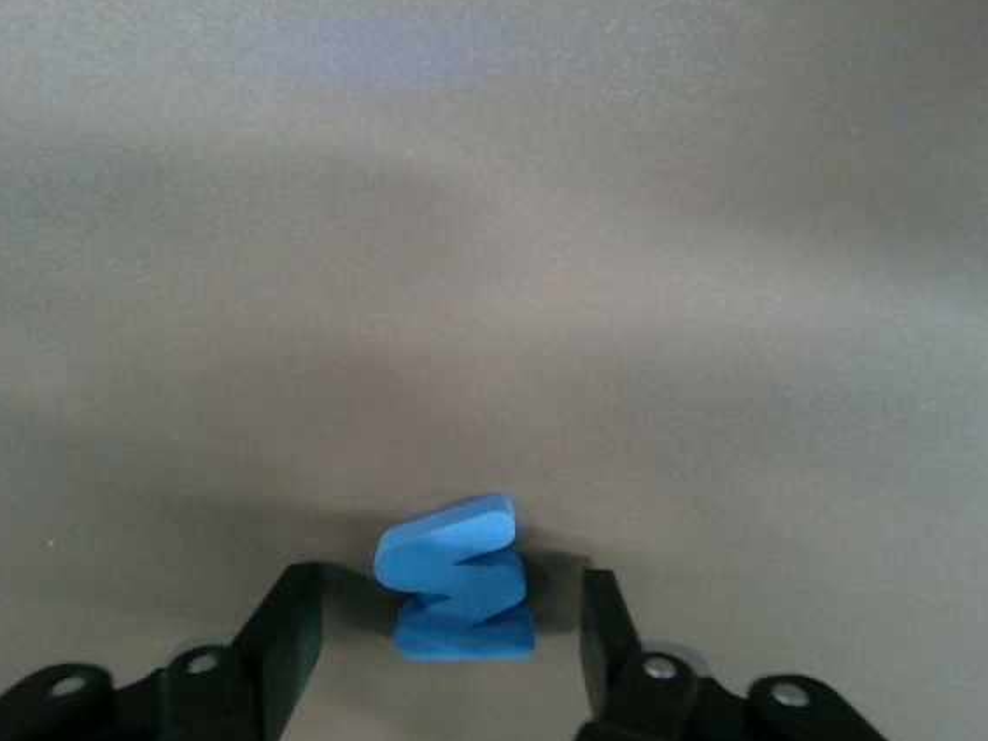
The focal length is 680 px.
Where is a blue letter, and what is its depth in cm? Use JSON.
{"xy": [445, 556], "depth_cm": 14.1}
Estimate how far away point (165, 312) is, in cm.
13.3
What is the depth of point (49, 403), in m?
0.138
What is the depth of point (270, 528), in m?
0.148
